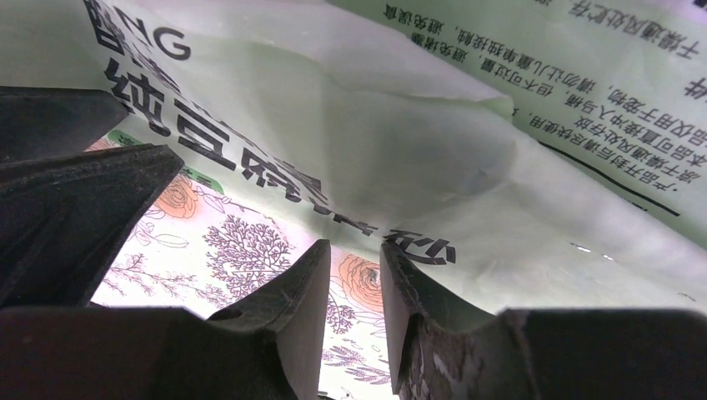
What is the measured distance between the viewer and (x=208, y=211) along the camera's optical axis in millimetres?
169

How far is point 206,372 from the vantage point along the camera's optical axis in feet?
0.128

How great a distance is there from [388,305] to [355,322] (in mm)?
71

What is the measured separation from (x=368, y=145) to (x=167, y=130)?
9.2 cm

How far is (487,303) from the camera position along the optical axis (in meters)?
0.149

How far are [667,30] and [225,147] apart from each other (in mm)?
133

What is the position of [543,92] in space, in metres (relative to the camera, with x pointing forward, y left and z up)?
(0.079, -0.041, 0.025)

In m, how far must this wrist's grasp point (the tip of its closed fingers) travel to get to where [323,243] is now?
0.016

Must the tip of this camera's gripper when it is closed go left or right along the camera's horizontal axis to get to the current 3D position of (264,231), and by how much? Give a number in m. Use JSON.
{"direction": "left", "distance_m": 0.042}

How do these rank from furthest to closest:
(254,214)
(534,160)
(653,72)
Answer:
(254,214) → (534,160) → (653,72)

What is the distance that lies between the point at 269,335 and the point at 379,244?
9.9cm

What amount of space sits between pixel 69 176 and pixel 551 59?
0.127 meters

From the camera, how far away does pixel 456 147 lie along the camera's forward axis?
9.5 cm

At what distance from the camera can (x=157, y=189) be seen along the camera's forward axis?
129 millimetres

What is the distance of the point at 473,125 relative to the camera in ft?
0.292

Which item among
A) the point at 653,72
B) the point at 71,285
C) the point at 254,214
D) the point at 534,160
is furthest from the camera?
the point at 254,214

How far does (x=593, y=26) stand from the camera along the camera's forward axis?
2.66 inches

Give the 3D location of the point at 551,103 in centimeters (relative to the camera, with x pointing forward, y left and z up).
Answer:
(8.0, -4.4, 2.3)

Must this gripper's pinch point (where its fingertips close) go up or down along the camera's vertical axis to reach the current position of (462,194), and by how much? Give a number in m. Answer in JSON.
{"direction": "up", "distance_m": 0.021}

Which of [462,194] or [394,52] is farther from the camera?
[462,194]

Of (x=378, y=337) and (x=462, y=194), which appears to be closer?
(x=462, y=194)

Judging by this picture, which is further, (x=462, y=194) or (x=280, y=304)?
(x=462, y=194)

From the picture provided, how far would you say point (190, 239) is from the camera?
0.182 m

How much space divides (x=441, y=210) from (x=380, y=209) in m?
0.022

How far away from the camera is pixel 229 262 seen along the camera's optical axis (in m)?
0.183

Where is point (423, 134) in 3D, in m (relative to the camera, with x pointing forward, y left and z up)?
(0.095, -0.017, 0.018)

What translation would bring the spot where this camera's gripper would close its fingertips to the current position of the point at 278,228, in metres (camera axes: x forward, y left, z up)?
(0.014, 0.034, 0.007)
